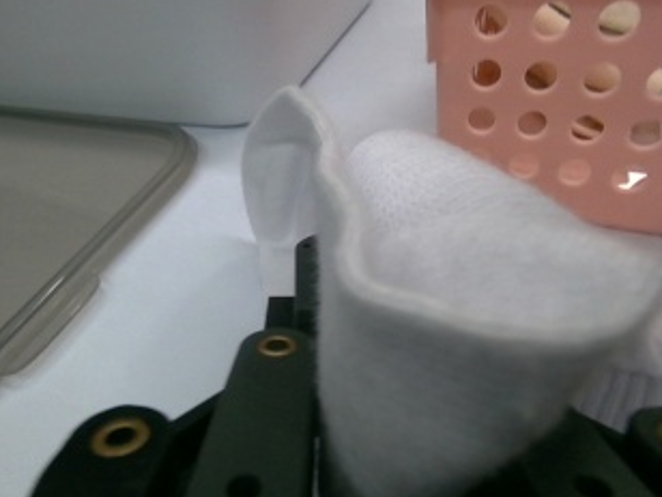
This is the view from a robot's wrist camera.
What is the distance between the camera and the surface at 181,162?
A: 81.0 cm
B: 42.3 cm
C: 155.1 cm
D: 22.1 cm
D
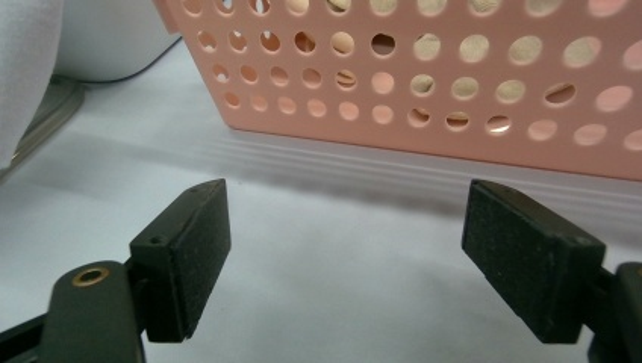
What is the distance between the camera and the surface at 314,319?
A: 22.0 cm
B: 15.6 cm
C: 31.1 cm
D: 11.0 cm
D
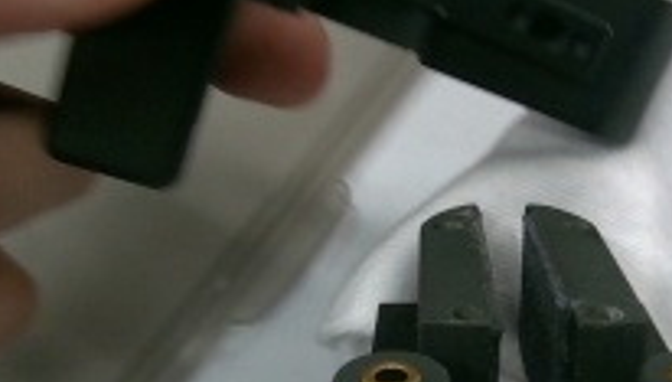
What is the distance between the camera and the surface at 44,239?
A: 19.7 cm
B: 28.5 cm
A
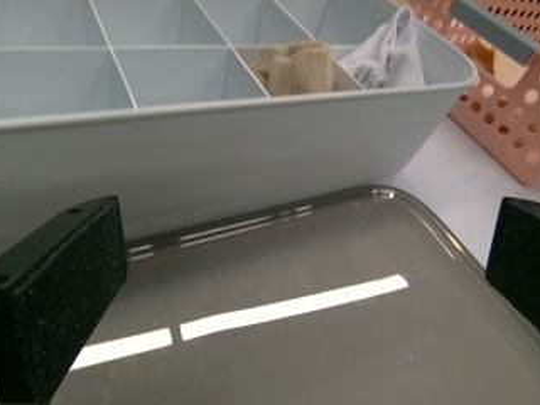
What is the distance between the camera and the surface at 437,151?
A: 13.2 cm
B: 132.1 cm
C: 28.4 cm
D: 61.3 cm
C
